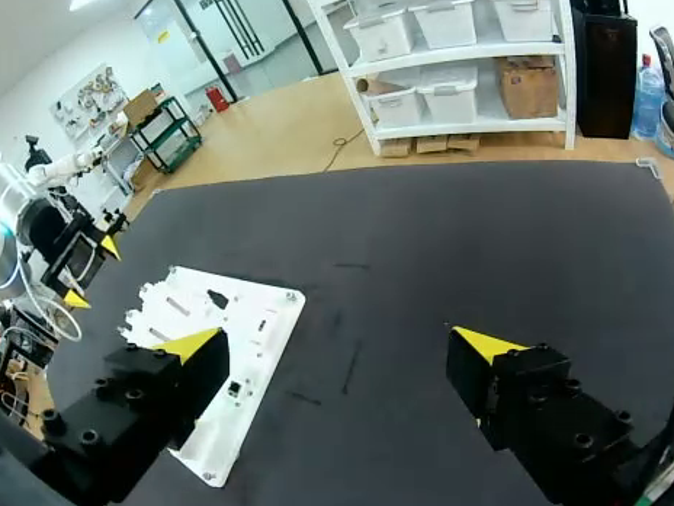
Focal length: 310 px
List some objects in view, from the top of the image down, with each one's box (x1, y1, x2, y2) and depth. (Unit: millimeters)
1. white plastic bin: [344, 3, 413, 61], 1200 mm
2. white storage shelf: [344, 31, 565, 77], 1063 mm
3. cardboard box: [497, 55, 558, 119], 1136 mm
4. white plastic bin: [418, 64, 478, 124], 1303 mm
5. white plastic bin: [365, 74, 423, 128], 1490 mm
6. white storage shelf: [375, 83, 567, 140], 1353 mm
7. red fire extinguisher: [206, 86, 230, 112], 3486 mm
8. cardboard box: [123, 90, 158, 126], 2683 mm
9. cardboard box: [447, 134, 479, 151], 1479 mm
10. cardboard box: [417, 135, 447, 154], 1555 mm
11. cardboard box: [381, 138, 413, 157], 1659 mm
12. white pegboard: [119, 268, 305, 487], 347 mm

